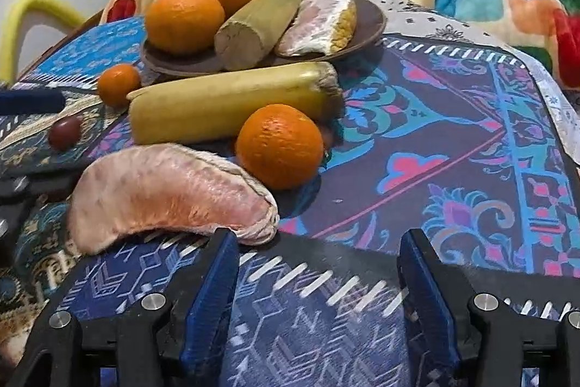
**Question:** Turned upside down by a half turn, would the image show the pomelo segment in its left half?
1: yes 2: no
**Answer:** 2

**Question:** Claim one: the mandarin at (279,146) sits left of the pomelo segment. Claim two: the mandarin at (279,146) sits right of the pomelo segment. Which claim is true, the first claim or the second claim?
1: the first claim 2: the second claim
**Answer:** 2

